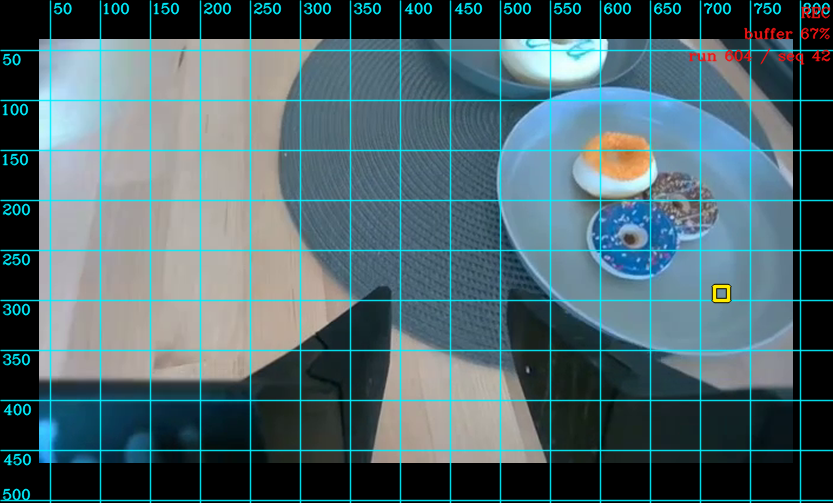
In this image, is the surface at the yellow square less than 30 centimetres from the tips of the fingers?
Yes

